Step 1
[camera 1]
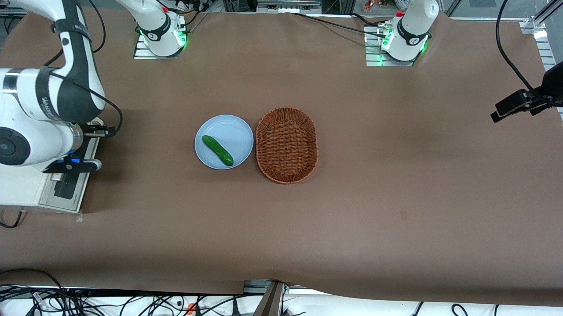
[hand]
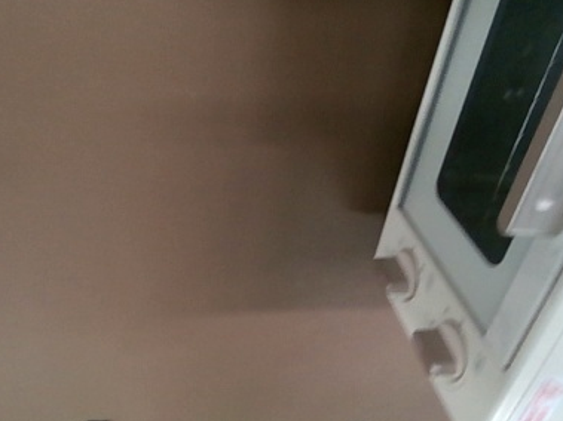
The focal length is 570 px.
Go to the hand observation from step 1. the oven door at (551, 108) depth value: 24 cm
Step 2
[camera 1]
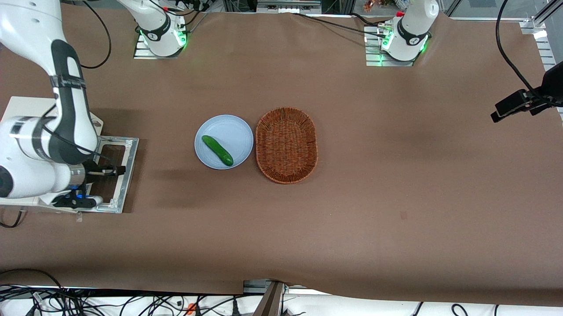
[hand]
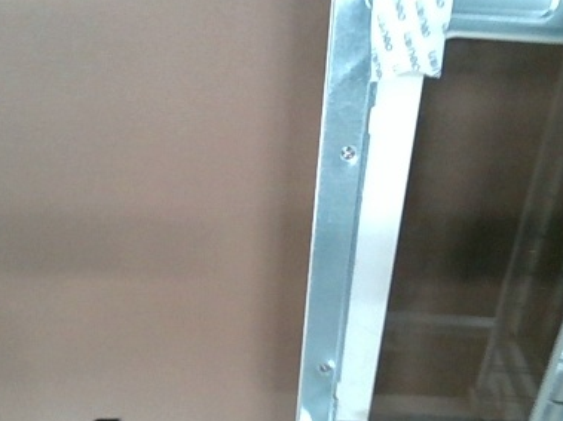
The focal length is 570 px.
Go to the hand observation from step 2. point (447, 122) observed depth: 28 cm
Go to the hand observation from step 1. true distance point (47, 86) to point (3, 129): 4 cm
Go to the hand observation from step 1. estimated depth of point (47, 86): 36 cm
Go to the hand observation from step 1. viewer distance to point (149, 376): 52 cm
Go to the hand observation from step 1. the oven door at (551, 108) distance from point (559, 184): 3 cm
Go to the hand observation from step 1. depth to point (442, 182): 38 cm
